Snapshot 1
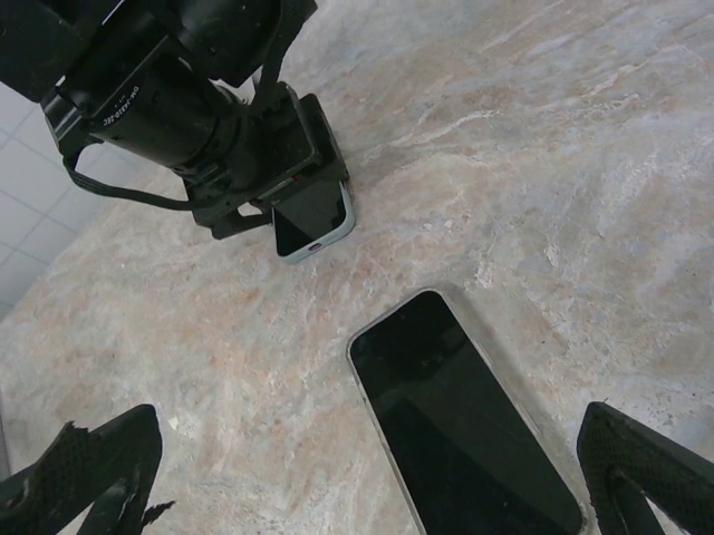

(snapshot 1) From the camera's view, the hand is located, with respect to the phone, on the left.
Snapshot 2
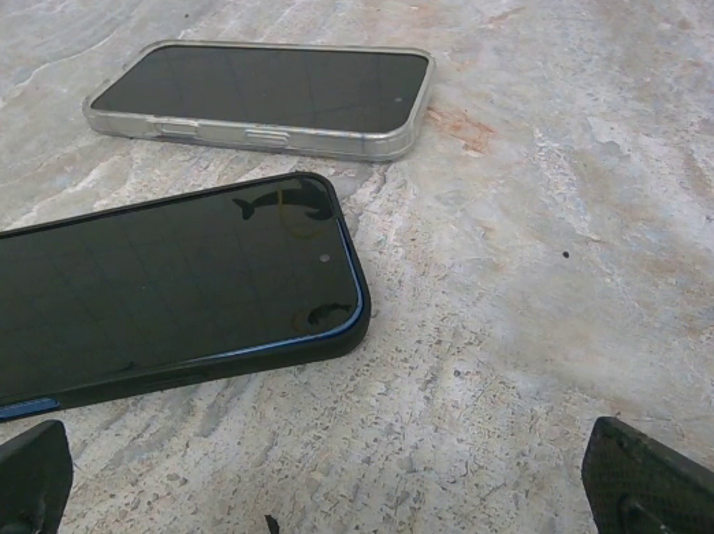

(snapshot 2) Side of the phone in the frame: left.
